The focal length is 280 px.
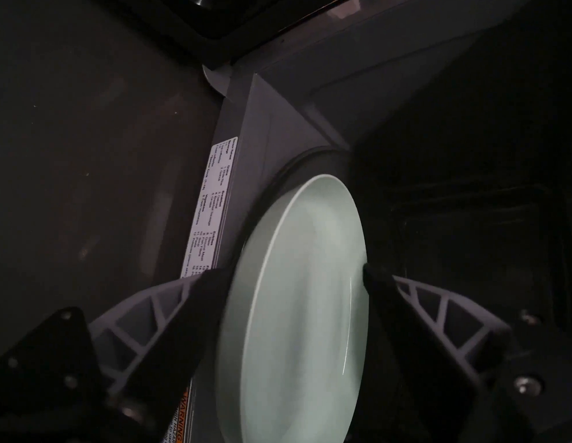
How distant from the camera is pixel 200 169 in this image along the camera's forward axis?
0.21 m

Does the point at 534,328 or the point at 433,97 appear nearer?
the point at 534,328

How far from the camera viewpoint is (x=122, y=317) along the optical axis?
80 millimetres

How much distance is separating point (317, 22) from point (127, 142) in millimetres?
149

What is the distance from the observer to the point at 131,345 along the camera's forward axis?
7.2cm

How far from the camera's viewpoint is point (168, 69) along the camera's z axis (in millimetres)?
193

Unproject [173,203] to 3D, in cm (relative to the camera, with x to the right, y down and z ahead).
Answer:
(-7.8, -1.2, 19.1)

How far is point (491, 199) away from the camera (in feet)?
1.15

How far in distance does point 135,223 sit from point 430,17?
0.719 ft

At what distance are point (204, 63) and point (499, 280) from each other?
424 mm

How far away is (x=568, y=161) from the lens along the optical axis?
0.23 metres

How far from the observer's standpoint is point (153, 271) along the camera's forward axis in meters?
0.18

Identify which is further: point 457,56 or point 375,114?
point 375,114

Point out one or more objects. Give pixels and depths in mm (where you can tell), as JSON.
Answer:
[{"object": "turntable", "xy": [285, 173], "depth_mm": 205}, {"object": "microwave", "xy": [453, 84], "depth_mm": 191}, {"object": "plate", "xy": [293, 336]}]

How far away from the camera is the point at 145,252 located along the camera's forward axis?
0.572 feet

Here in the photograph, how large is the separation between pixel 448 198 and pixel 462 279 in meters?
0.12

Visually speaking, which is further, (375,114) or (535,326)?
(375,114)

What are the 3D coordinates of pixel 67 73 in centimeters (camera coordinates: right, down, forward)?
(-12.8, -8.4, 13.9)
